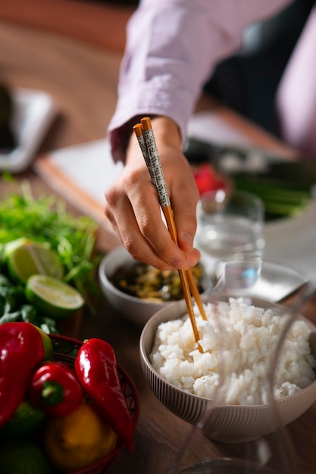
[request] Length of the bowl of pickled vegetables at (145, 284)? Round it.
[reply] 0.11 m
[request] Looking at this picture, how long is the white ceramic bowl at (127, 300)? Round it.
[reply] 0.11 m
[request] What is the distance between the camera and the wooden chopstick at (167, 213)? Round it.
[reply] 0.71 m
